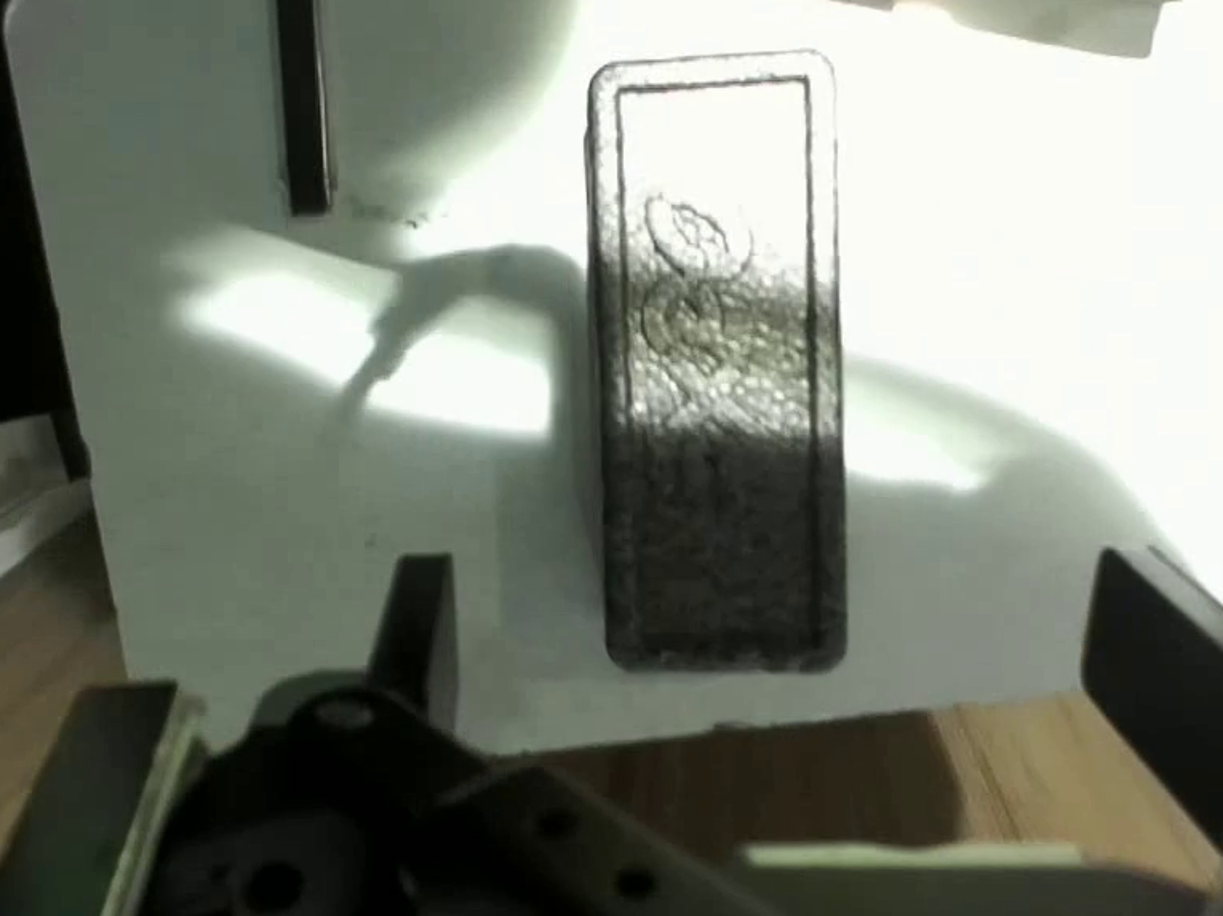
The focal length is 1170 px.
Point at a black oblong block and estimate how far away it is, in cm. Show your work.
Position in the image: (721, 379)
Opposite edges: (707, 57), (726, 669)
Size in pixels = √((726 - 707)² + (669 - 57)²) = 612 px
Actual size ≈ 13.1 cm
Depth = focal length × actual size / size in pixels = 1170 × 13.1 / 612 = 25.0 cm
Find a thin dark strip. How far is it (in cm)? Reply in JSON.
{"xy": [306, 82], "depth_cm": 27.5}
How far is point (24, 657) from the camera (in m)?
0.883
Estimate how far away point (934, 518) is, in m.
0.260
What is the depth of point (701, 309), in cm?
25.0
